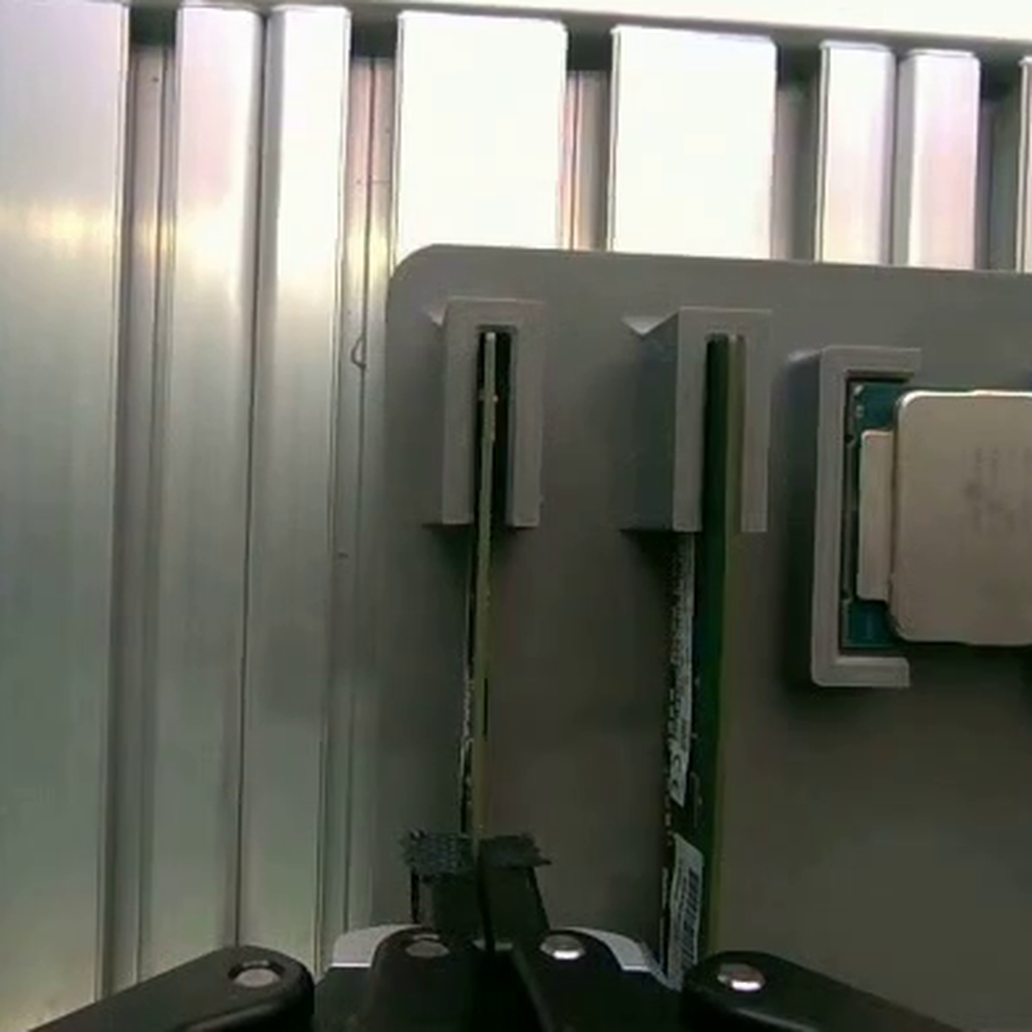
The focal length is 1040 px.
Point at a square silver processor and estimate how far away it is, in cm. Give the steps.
Location: (999, 472)
Edge pixels: (1003, 394), (1003, 645)
Size in pixels = 645 - 394 = 251 px
Actual size ≈ 4.3 cm
Distance = focal length × actual size / size in pixels = 1040 × 4.3 / 251 = 17.8 cm
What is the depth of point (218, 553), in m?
0.19
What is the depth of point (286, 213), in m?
0.19
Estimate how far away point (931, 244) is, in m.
0.20
